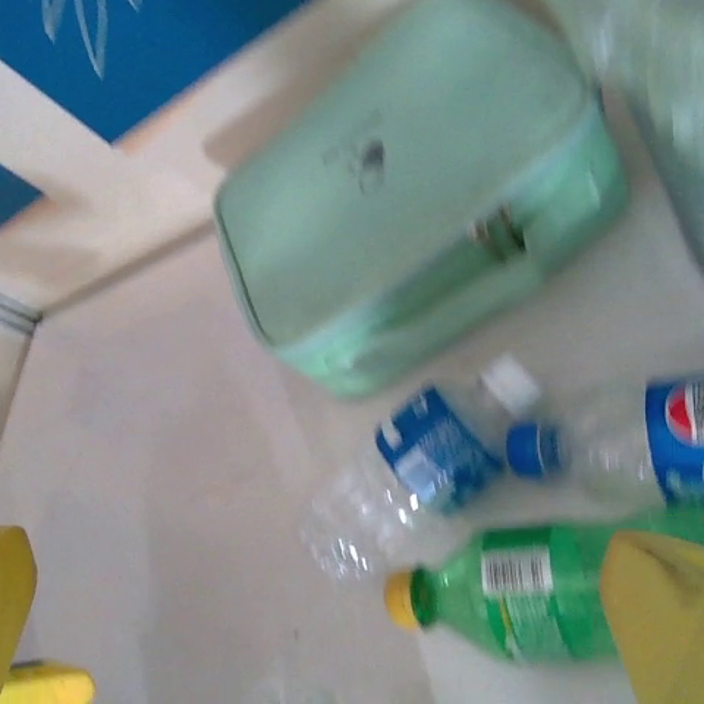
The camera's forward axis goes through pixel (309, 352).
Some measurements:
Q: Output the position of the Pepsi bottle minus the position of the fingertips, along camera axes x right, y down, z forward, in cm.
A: (15.7, 0.3, 14.3)
